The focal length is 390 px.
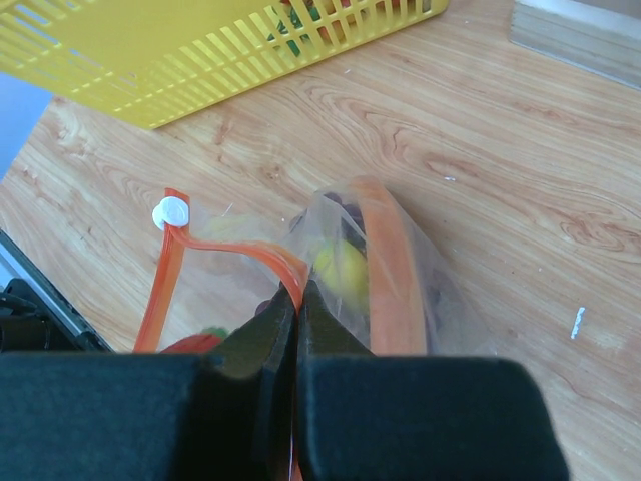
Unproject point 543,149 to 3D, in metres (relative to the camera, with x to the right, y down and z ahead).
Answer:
(0.196, -0.076, 0.335)

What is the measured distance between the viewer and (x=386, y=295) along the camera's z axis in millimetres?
248

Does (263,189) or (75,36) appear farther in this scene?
(263,189)

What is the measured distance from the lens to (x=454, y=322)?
13.01 inches

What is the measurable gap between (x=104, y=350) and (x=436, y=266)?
1.291 feet

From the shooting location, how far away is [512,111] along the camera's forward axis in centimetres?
35.0

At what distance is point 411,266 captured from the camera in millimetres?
264

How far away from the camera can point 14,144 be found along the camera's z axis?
60.4 cm

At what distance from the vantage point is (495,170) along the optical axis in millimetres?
345

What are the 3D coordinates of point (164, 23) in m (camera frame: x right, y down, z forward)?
(-0.128, -0.179, 0.322)

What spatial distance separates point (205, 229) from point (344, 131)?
0.609 feet

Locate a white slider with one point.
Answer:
(171, 212)

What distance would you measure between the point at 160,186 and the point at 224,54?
0.604 ft

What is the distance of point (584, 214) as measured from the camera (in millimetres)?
314

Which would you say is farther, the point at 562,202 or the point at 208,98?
the point at 208,98

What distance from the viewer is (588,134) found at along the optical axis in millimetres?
325

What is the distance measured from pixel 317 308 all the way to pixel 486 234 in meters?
0.271

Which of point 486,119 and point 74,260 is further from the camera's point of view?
point 74,260
